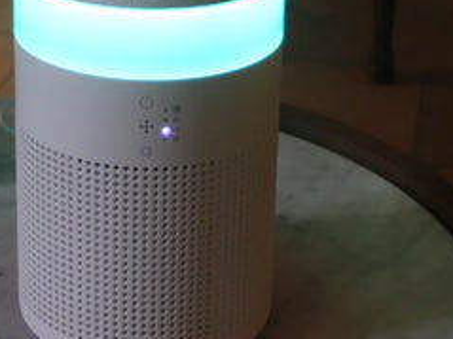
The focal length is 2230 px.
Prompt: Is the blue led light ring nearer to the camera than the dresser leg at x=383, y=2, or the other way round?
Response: blue led light ring

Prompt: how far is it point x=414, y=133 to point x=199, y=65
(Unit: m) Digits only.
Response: 1.41

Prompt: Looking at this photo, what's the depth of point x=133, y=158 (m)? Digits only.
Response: 1.41

